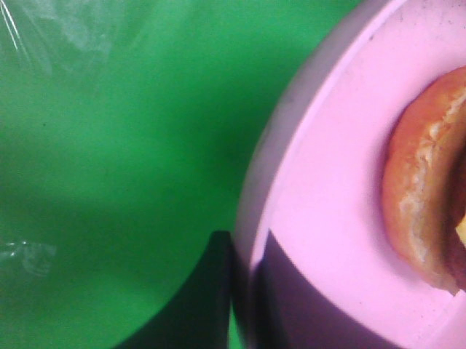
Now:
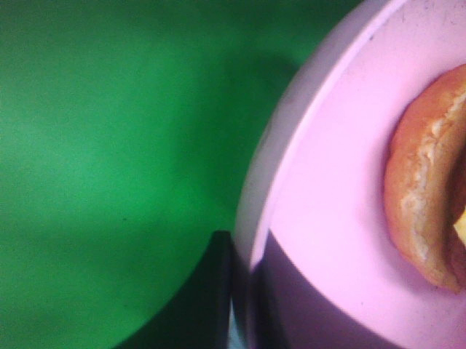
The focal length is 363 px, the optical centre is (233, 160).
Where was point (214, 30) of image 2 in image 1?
out of view
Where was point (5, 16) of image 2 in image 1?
out of view
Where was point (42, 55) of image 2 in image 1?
out of view
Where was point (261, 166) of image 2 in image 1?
moved
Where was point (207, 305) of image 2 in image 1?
on the gripper
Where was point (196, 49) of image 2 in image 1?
out of view
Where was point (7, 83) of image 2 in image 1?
out of view
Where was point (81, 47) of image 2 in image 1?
out of view
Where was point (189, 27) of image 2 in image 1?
out of view
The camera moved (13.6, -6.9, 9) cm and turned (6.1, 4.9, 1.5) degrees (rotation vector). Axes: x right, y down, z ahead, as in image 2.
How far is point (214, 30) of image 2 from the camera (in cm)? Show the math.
Same point in image 1: out of view, so can't triangulate
Depth ≈ 21.8 cm
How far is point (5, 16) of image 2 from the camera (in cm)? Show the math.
Same point in image 1: out of view, so can't triangulate
Depth ≈ 15.5 cm
